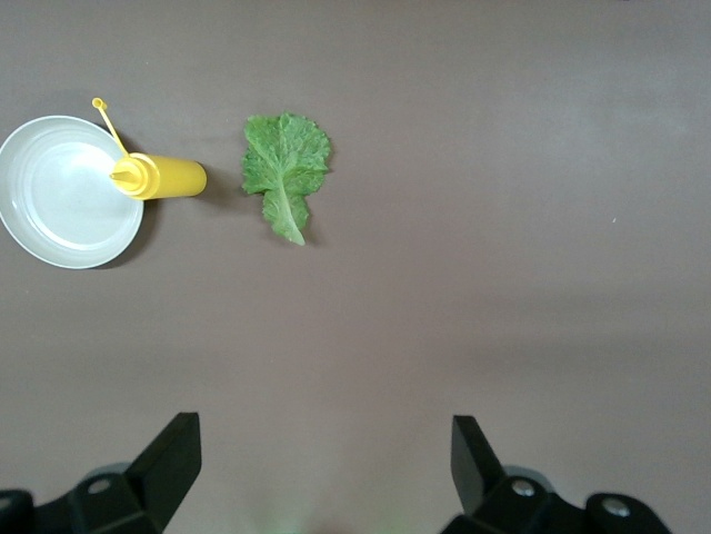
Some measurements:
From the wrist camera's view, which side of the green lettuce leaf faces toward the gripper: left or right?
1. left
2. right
2
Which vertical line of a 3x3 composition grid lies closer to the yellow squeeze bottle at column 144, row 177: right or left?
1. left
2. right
1
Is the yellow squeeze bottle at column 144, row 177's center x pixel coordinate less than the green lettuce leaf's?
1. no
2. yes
2
